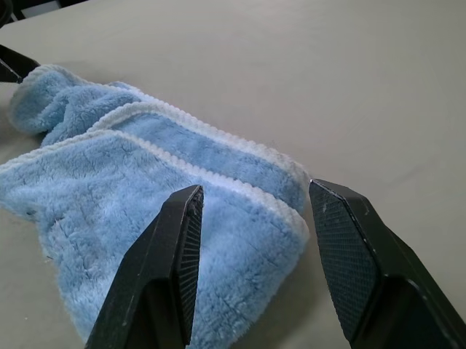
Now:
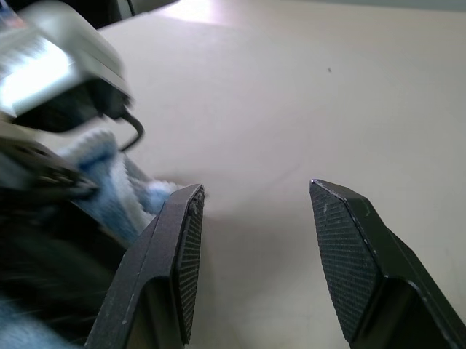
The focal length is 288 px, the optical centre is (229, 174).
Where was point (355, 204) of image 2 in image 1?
on the gripper
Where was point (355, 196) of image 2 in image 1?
on the gripper
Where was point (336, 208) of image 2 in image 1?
on the gripper
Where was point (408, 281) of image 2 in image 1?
on the gripper
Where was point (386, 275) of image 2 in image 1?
on the gripper
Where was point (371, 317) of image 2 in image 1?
on the gripper
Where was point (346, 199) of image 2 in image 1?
on the gripper
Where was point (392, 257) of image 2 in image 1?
on the gripper
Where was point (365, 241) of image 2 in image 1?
on the gripper
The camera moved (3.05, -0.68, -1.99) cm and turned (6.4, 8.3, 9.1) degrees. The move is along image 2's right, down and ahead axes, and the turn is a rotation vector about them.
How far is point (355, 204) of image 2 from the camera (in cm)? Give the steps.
Match in image 1: it moves with the camera, so can't triangulate
Depth ~ 7.4 cm
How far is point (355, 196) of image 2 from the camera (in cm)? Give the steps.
Match in image 1: it moves with the camera, so can't triangulate
Depth ~ 7.7 cm
